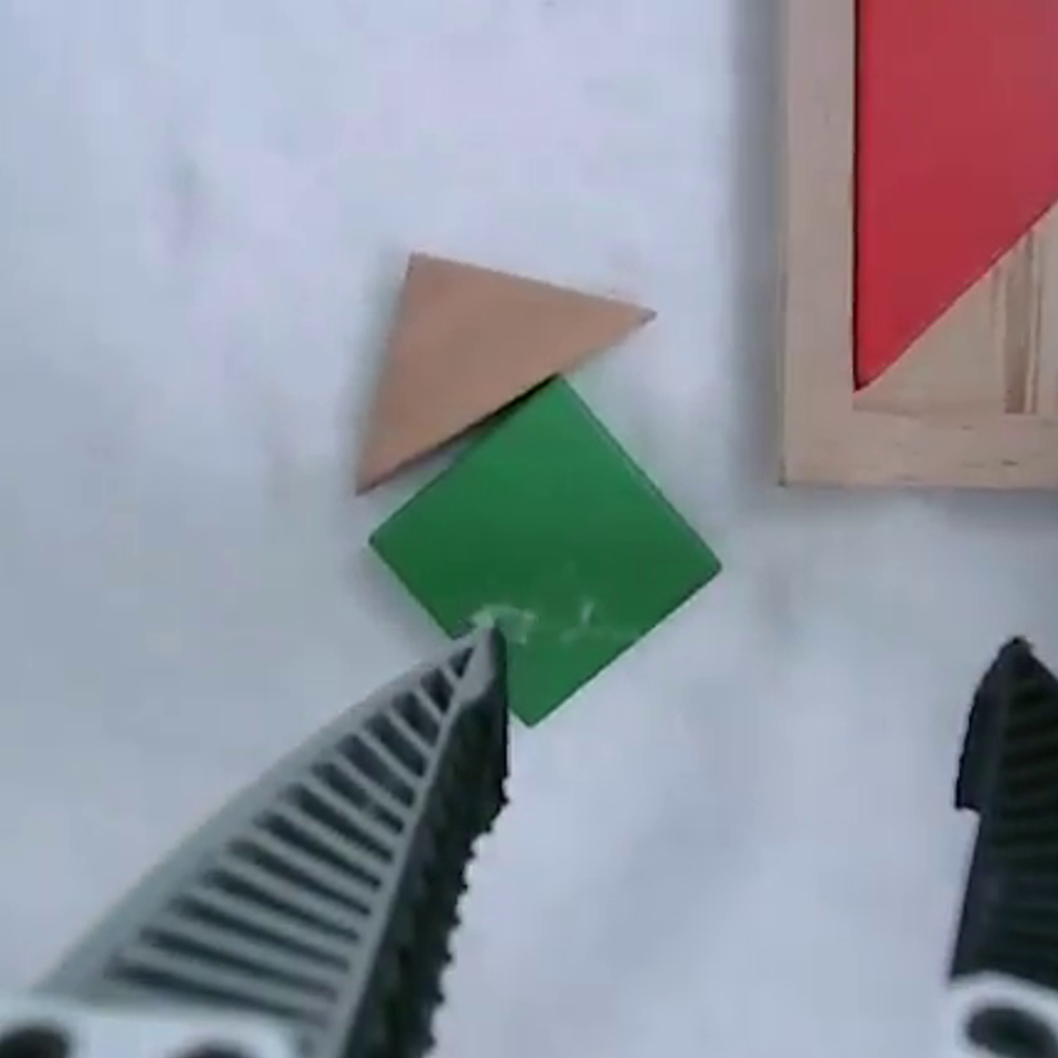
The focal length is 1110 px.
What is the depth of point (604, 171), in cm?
15.4
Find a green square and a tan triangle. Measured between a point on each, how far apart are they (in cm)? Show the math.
Green square: pixel (552, 540), depth ~ 14.9 cm
Tan triangle: pixel (480, 347), depth ~ 14.8 cm
Gap across the image ~ 2.7 cm
Depth gap = 14.9 - 14.8 = 0.1 cm
Distance = sqrt(gap across the image**2 + depth gap**2) = sqrt(2.7**2 + 0.1**2) = 2.7 cm
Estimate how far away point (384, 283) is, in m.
0.16
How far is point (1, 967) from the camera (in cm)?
16.7
